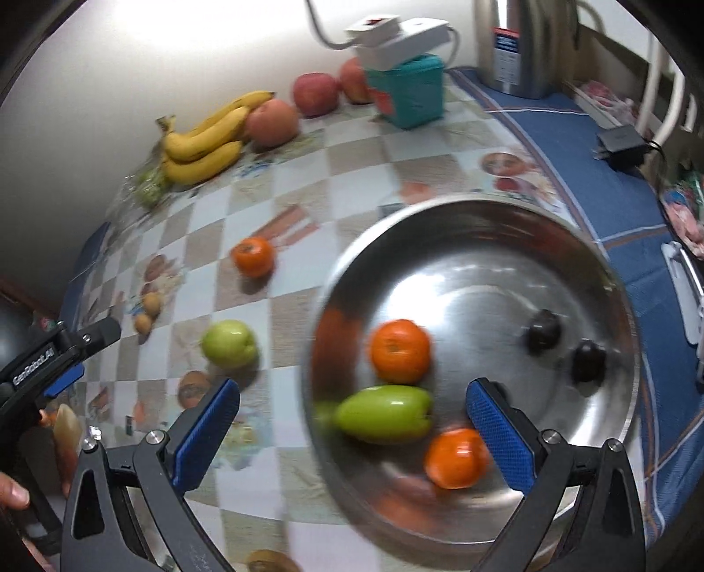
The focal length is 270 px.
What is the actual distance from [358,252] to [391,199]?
8.3 cm

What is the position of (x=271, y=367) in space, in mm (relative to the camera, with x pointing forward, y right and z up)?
(204, -63, -51)

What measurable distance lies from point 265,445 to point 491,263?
0.729 feet

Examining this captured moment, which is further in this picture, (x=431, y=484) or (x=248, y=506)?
(x=248, y=506)

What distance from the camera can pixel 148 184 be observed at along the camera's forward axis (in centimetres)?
34.7

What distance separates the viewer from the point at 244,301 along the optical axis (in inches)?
9.27

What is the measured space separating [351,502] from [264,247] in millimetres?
203

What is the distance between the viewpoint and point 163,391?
0.224 m

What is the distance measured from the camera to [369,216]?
9.08 inches

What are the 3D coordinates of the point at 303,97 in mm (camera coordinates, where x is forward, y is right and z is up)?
(304, -68, 296)

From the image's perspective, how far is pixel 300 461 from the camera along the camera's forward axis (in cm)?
16.9

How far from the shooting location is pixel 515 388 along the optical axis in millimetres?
150

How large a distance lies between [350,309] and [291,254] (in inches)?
3.50

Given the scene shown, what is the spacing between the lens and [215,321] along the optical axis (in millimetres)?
236

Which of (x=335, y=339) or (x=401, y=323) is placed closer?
(x=401, y=323)

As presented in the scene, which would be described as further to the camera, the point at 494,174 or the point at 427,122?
the point at 427,122

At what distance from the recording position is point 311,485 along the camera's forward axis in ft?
0.524

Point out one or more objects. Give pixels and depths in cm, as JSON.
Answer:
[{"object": "checkered tablecloth", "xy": [290, 308], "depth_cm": 21.9}, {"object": "green pear-shaped fruit", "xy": [384, 414], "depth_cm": 13.8}, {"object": "steel bowl", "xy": [572, 246], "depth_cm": 14.6}]
